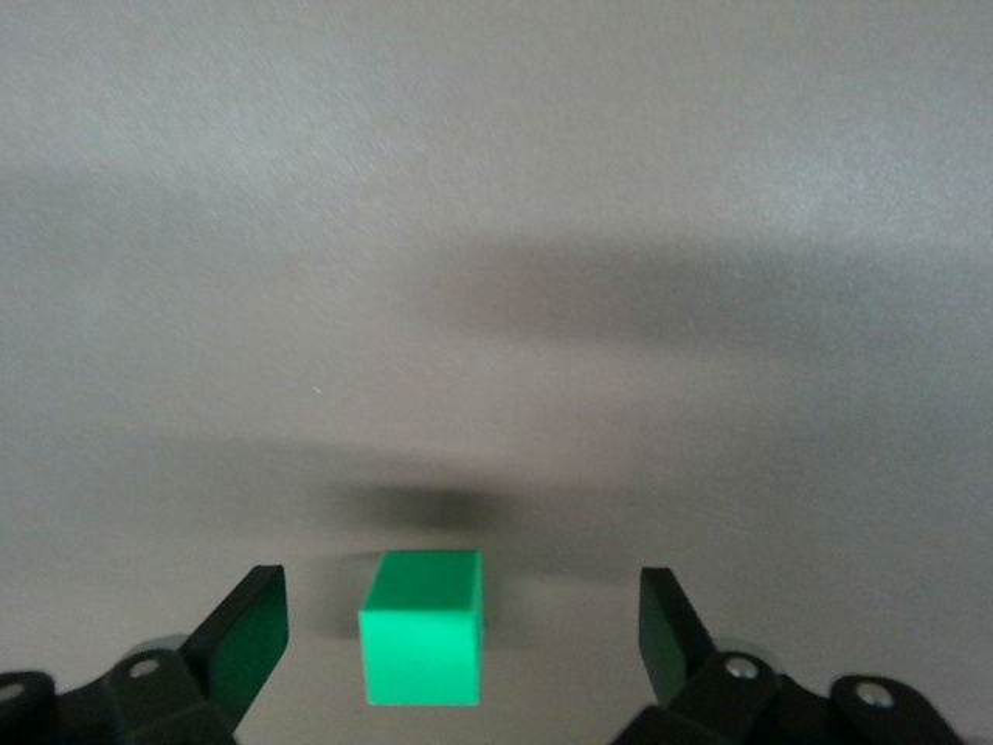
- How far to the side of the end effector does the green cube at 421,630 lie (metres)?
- It's 0.013 metres left.
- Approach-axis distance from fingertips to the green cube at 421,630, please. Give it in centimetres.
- 1.3 centimetres.
